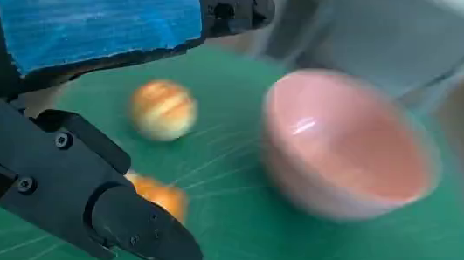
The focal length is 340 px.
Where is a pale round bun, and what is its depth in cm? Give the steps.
Location: (163, 106)
Edge pixels: (130, 110), (196, 110)
Span in pixels = 196 - 130 = 66 px
Physical span: about 7.9 cm
Depth = focal length * physical span / span in pixels = 340 * 7.9 / 66 = 40.7 cm
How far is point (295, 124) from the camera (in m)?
0.469
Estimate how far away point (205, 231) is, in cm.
34.7
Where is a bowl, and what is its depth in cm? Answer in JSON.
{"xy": [345, 157], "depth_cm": 45.6}
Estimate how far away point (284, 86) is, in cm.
41.7
